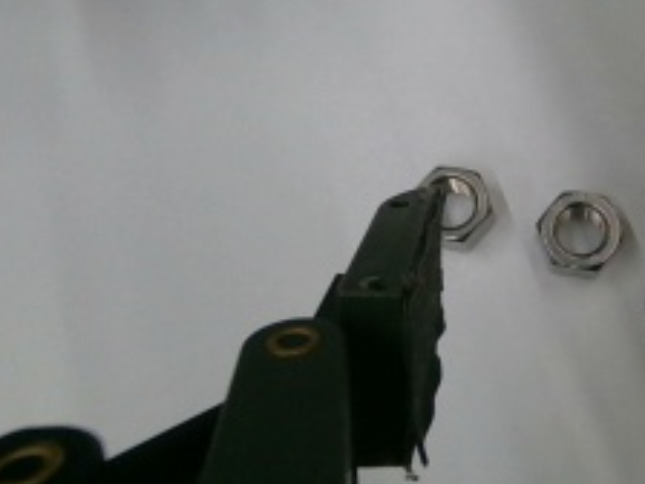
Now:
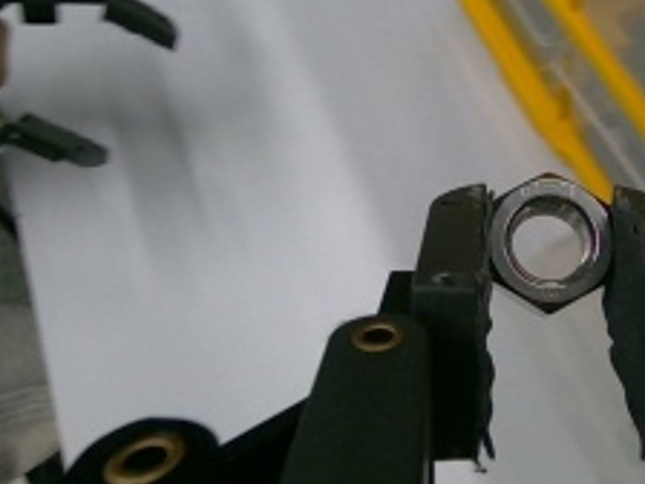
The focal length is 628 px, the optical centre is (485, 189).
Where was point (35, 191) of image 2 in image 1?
out of view
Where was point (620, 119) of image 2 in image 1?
out of view
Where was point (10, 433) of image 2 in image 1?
out of view
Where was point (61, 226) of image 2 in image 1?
out of view
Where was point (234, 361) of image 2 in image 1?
[231, 230]
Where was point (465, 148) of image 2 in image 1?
out of view
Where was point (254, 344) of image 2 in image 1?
[269, 201]
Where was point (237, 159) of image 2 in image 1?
out of view
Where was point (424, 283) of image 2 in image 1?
on the gripper
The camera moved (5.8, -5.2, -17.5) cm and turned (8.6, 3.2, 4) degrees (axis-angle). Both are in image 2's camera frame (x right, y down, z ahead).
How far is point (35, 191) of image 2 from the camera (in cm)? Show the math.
Same point in image 1: out of view, so can't triangulate
Depth ≈ 41.0 cm
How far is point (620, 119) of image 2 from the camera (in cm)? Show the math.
Same point in image 1: out of view, so can't triangulate
Depth ≈ 28.9 cm
